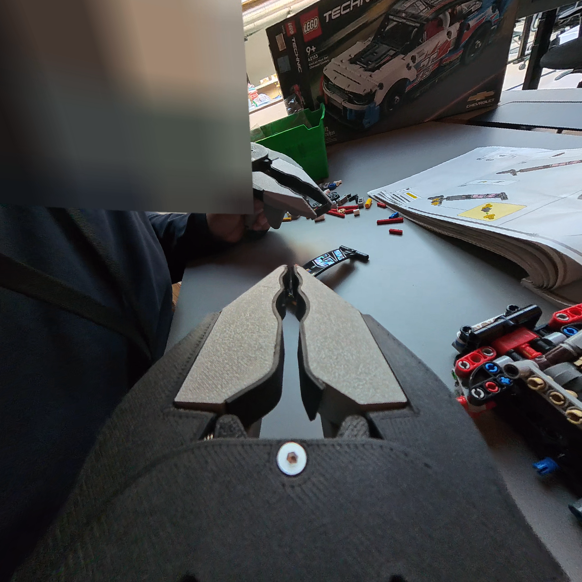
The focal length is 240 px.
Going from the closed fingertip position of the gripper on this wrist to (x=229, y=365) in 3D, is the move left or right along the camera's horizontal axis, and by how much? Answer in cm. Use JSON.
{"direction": "left", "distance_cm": 1.8}

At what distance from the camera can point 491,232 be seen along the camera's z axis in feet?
0.658

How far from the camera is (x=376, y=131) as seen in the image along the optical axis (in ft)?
1.996

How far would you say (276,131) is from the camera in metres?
0.613

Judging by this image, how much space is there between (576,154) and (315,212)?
11.38 inches

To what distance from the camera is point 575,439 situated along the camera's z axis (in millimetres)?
107

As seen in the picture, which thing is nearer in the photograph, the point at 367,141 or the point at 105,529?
the point at 105,529

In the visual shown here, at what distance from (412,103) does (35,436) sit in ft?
2.567

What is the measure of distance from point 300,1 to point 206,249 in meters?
7.282

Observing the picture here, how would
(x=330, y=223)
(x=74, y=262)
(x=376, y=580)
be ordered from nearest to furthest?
(x=376, y=580), (x=74, y=262), (x=330, y=223)

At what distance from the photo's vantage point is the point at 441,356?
0.560 feet

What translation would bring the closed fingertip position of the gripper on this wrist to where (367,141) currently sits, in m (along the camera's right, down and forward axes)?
(0.187, -0.349, 0.439)

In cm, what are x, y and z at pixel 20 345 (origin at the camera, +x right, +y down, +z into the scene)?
(-16.8, 3.4, 15.2)

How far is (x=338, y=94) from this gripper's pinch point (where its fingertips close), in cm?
63.8

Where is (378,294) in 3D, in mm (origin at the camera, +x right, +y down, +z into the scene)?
(82, 4, 230)

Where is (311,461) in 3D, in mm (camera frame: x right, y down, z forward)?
(4, 35, 50)

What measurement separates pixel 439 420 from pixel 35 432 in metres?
0.235

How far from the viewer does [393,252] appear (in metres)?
0.267

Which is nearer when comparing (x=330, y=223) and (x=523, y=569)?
(x=523, y=569)

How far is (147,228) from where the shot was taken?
313 mm

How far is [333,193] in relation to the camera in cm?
41.8

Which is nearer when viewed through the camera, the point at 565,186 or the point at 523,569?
the point at 523,569

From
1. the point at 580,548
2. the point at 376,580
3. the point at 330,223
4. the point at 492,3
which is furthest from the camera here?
the point at 492,3

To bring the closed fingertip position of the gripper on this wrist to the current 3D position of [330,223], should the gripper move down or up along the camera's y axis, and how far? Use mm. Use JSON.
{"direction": "up", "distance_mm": 84}

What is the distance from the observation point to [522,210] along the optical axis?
0.204 metres

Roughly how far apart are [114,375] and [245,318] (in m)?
0.197

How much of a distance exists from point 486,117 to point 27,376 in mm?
735
